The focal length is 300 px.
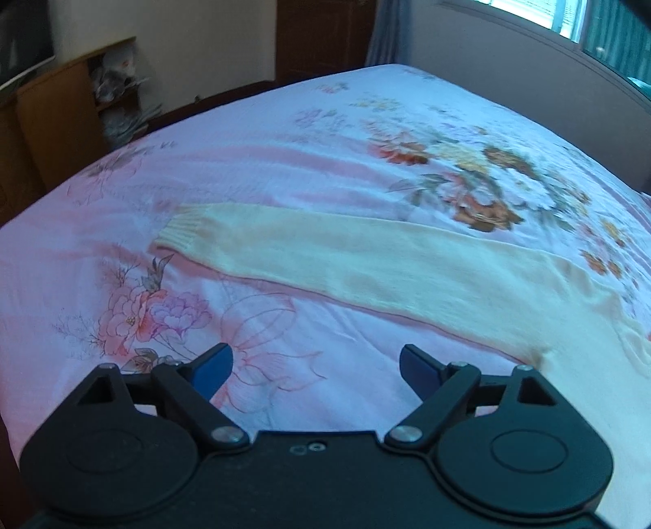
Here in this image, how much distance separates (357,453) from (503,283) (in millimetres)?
283

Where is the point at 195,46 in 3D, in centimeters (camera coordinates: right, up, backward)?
(-84.1, 156.7, -151.1)

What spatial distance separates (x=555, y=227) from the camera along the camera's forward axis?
34.1 centimetres

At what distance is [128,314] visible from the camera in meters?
0.23

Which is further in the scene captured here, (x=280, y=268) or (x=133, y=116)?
(x=133, y=116)

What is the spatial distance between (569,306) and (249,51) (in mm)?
2547

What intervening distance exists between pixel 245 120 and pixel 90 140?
46.09 inches

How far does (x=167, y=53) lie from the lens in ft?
4.55

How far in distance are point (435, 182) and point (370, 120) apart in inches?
8.32

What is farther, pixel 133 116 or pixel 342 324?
pixel 133 116

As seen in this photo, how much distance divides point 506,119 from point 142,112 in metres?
1.92

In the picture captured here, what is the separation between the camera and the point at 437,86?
2.644ft

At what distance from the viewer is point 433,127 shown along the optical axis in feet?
1.72

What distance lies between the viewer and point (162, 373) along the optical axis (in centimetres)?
8.6

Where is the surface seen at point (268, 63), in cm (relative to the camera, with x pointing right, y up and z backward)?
(-40.6, 174.2, -202.9)

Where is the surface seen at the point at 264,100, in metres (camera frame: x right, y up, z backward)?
(-0.110, 0.361, -0.544)

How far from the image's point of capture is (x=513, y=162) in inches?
18.45

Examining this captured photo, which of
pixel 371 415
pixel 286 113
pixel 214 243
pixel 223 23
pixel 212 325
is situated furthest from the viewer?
pixel 223 23

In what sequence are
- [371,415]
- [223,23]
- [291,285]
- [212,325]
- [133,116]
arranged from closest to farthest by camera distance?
[371,415] < [212,325] < [291,285] < [133,116] < [223,23]

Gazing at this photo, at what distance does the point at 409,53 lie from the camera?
1.41m

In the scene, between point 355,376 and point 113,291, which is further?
point 113,291

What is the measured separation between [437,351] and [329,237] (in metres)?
0.15

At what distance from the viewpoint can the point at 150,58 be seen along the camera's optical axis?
1.32 m
